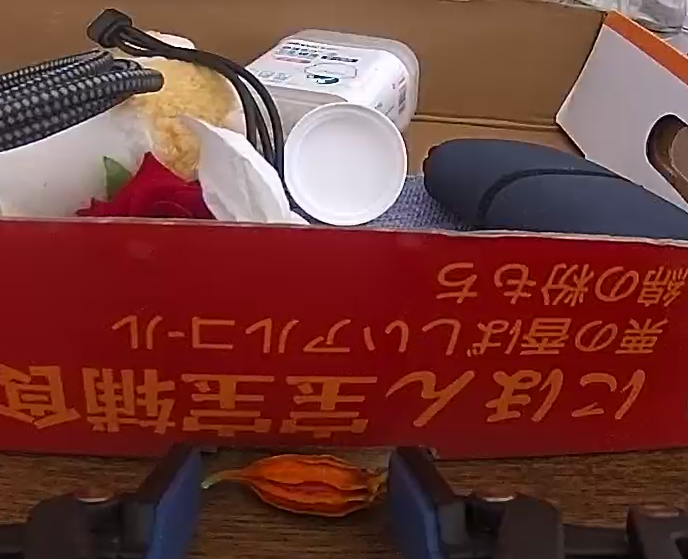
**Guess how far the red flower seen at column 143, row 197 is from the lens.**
207 mm

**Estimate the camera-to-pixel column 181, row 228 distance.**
132 mm

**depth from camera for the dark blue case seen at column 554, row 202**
216 mm

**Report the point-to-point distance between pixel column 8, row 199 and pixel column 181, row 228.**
96 mm

